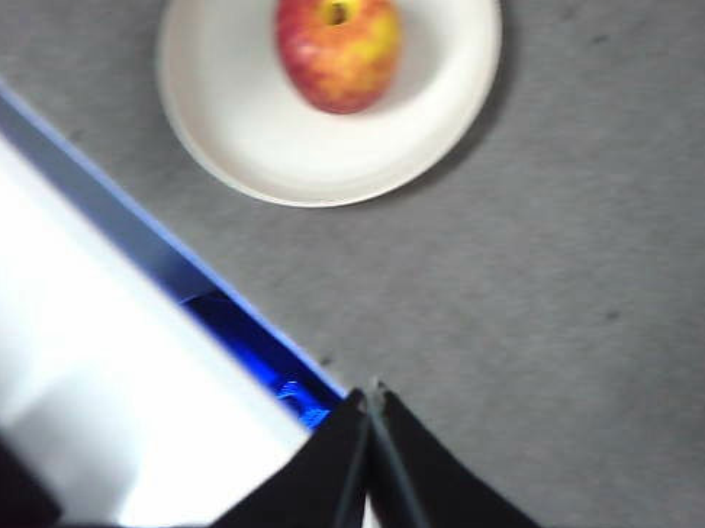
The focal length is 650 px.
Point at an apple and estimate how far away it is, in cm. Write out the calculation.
Location: (335, 25)
Edge pixels: (276, 38), (401, 38)
Apparent size = 401 - 276 = 125 px
True size: about 6.6 cm
Distance = focal length * true size / apparent size = 650 * 6.6 / 125 = 34.3 cm
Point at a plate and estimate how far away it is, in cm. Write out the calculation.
Location: (237, 110)
Edge pixels: (157, 68), (495, 68)
Apparent size = 495 - 157 = 338 px
True size: about 19.9 cm
Distance = focal length * true size / apparent size = 650 * 19.9 / 338 = 38.3 cm
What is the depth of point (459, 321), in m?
0.37
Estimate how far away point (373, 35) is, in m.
0.34
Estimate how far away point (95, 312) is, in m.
0.39
